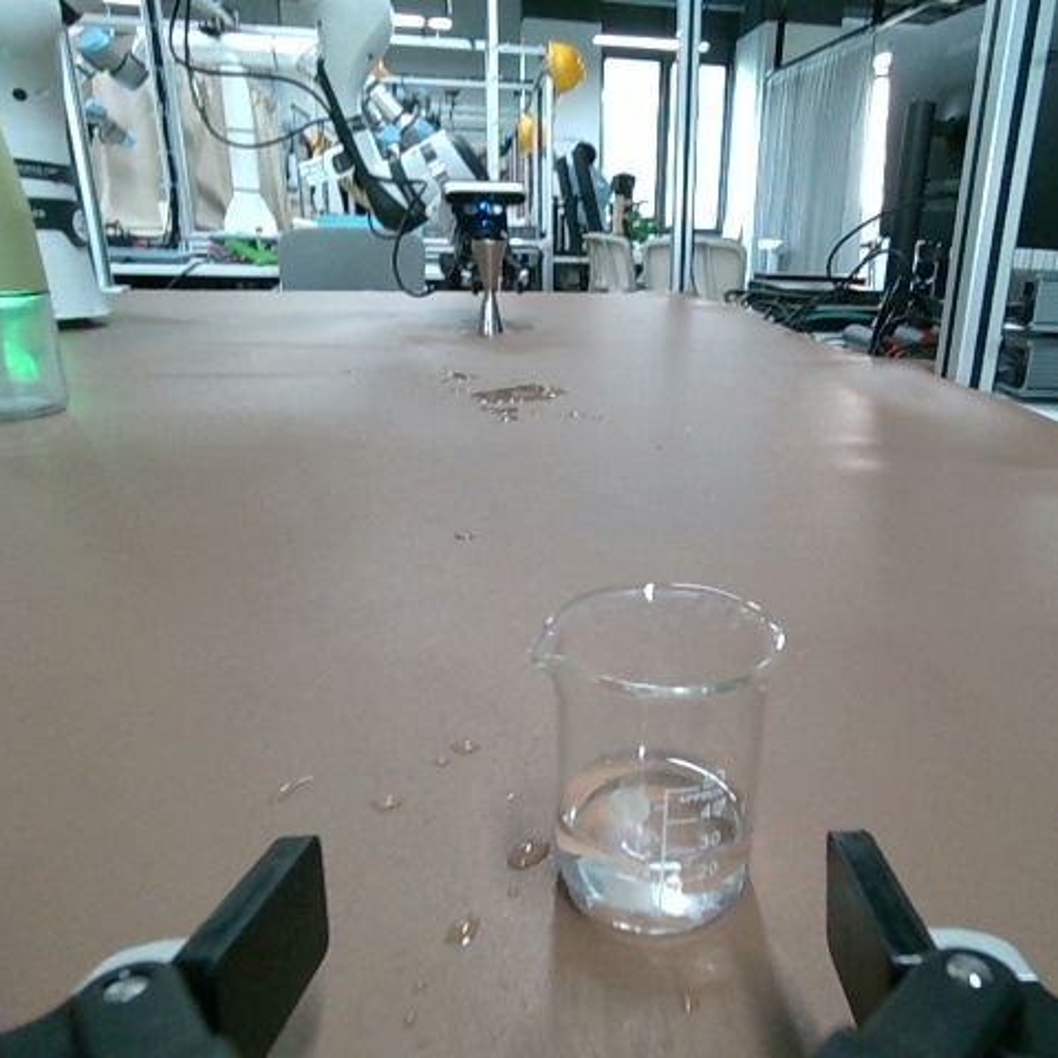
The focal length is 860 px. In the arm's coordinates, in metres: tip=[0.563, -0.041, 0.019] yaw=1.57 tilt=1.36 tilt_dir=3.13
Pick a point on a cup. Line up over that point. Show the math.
Cup: pixel (657, 666)
Where the gripper would land: (576, 954)
Gap right in the picture ≈ 0.016 m
Gap up in the picture ≈ 0.039 m
Picture right, in the arm's axes = (cos(yaw), sin(yaw)) = (cos(1.57), sin(1.57)) = (0.001, 1.000)
Picture up, in the arm's axes = (-sin(yaw), cos(yaw)) = (-1.000, 0.001)
Move = gap right × picture right + gap up × picture up = 0.016 × (0.001, 1.000) + 0.039 × (-1.000, 0.001) = (-0.039, 0.016) m
Target = tip + move = (0.563, -0.041) + (-0.039, 0.016) = (0.524, -0.025) m
Distance to move = √((-0.039)² + 0.016²) = 0.042 m
Lined up to begin with (within 0.02 m)? 0.042 ≥ 0.02, so no
